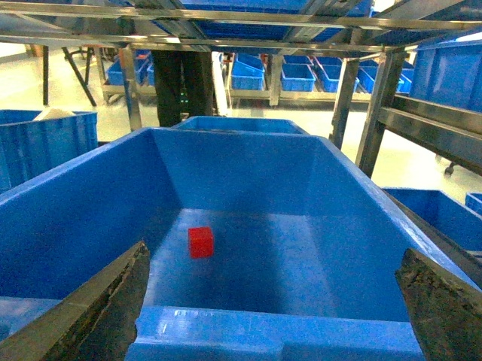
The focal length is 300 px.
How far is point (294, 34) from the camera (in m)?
0.614
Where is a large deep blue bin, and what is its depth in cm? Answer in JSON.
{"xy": [297, 285], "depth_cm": 43.5}
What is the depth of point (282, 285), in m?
0.434
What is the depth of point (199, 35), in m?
0.692
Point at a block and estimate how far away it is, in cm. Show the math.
Location: (201, 238)
Edges: (200, 227), (202, 257)
Apparent size = √((202 - 200)² + (257 - 227)²) = 30 px
Physical size ≈ 4.8 cm
Depth = focal length × physical size / apparent size = 300 × 4.8 / 30 = 48.0 cm
